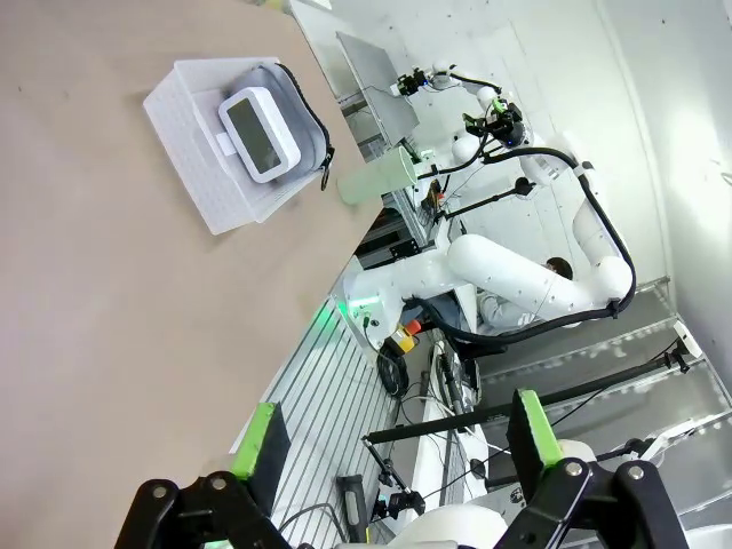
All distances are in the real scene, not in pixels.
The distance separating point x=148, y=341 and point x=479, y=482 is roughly 127cm.
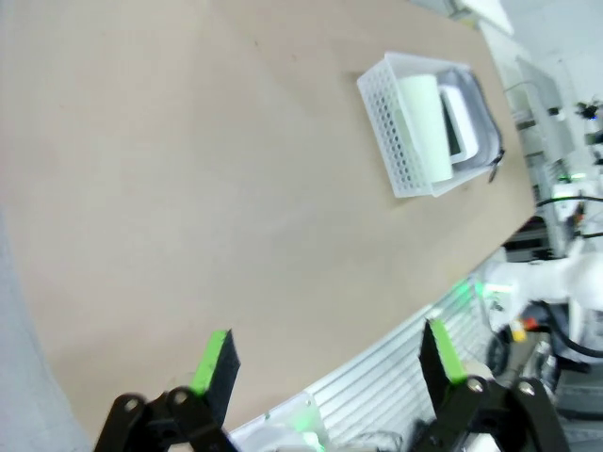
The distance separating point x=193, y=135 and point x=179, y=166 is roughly 4cm.
